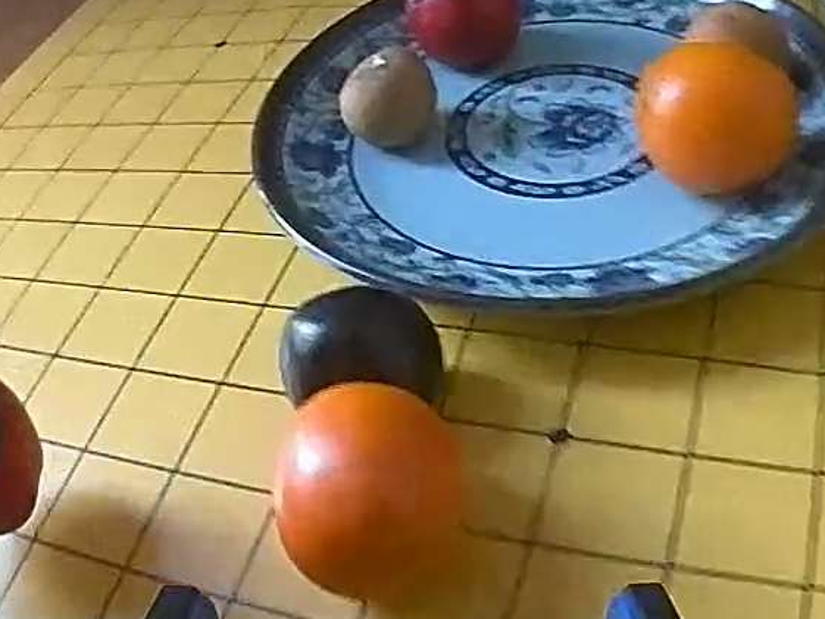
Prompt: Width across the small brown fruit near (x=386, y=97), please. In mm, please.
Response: To grasp the small brown fruit near (x=386, y=97), the gripper must open about 23 millimeters.

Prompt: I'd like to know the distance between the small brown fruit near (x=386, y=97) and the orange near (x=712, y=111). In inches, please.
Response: Going straight from the small brown fruit near (x=386, y=97) to the orange near (x=712, y=111) covers 3.0 inches.

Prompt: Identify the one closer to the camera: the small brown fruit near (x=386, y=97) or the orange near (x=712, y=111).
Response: Looking at the small brown fruit near (x=386, y=97) and the orange near (x=712, y=111), what sits nearer the lens is the orange.

